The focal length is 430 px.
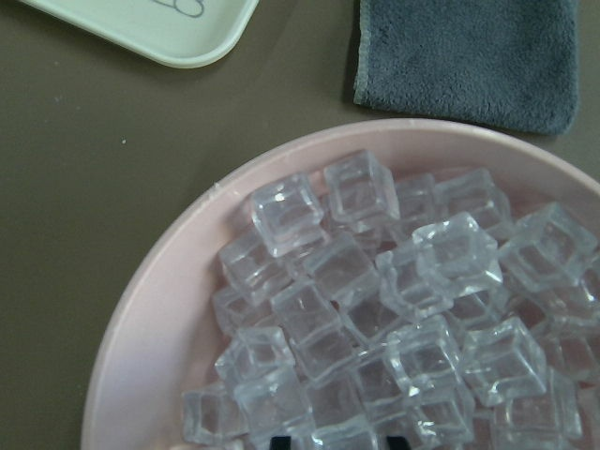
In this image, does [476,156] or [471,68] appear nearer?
[476,156]

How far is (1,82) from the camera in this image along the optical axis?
24.6cm

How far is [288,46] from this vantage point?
9.99 inches

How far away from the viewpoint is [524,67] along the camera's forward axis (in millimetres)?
242

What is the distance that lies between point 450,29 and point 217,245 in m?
0.185

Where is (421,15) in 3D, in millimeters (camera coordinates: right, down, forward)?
(69, -119, 247)

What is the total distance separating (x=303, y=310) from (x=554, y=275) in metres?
0.094

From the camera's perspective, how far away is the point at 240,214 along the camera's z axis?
15.9 cm

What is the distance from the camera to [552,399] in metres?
0.156

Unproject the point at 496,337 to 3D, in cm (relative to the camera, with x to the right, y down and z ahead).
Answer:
(7.3, 4.3, 16.2)

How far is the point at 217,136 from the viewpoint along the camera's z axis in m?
0.245

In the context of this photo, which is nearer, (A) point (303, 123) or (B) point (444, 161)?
(B) point (444, 161)

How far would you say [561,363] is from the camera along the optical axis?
0.540 feet

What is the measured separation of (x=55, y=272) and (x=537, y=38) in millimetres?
294

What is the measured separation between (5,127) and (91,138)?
0.161 feet

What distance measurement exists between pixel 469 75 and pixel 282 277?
159mm

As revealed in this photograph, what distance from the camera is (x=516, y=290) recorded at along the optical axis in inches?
6.51

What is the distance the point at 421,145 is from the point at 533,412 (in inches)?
4.13

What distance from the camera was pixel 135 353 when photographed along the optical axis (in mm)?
145

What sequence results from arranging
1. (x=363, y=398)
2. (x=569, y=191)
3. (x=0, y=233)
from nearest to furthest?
(x=569, y=191) → (x=363, y=398) → (x=0, y=233)

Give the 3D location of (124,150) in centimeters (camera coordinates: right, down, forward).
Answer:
(-9.9, -4.1, 24.2)

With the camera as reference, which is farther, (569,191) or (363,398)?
(363,398)

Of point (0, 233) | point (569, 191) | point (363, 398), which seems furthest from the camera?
point (0, 233)
